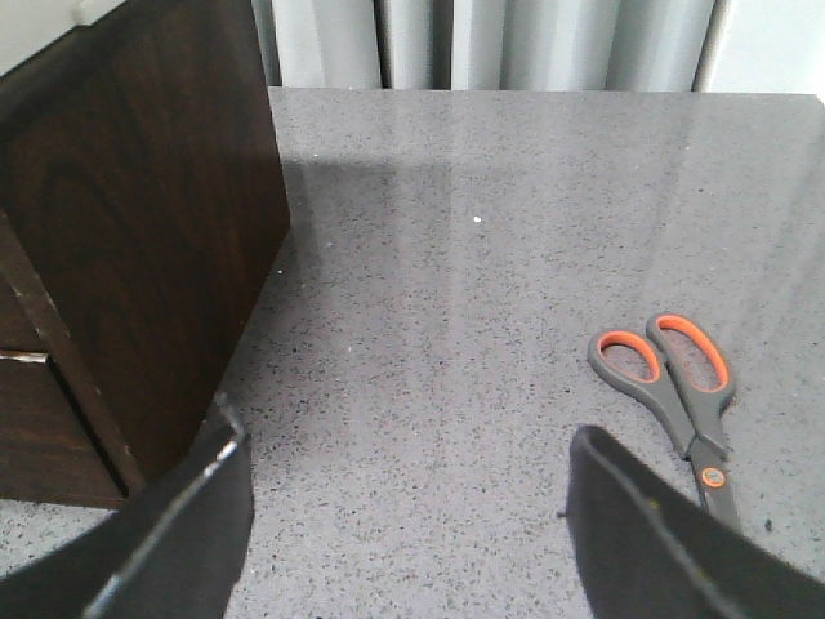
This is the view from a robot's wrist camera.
Prompt: If the scissors near [689, 409] were pushed directly toward the centre of the photo, which way would it move in the image, right or left?
A) right B) left
Response: B

Prompt: Should the camera swing right or left to bring the scissors near [689, 409] toward the centre of the view?
A) left B) right
Response: B

Prompt: If you push the drawer near [49, 458] toward the centre of the photo, on which side of it are you, right or left?
A) right B) left
Response: B

